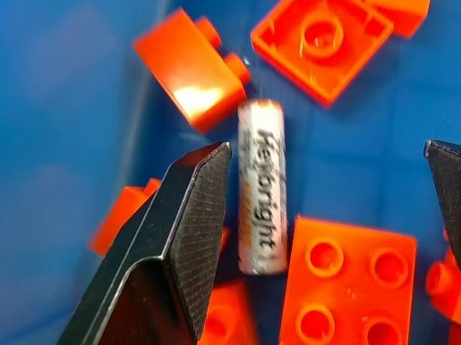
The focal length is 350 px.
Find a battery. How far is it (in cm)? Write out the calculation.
Location: (262, 241)
Edges: (262, 99), (262, 273)
Size in pixels = 273 - 99 = 174 px
Actual size ≈ 5.3 cm
Distance from the camera = focal length · actual size / size in pixels = 350 · 5.3 / 174 = 10.7 cm
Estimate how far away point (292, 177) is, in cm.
12.1
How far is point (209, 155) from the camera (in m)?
0.09
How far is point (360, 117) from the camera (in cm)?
12.3
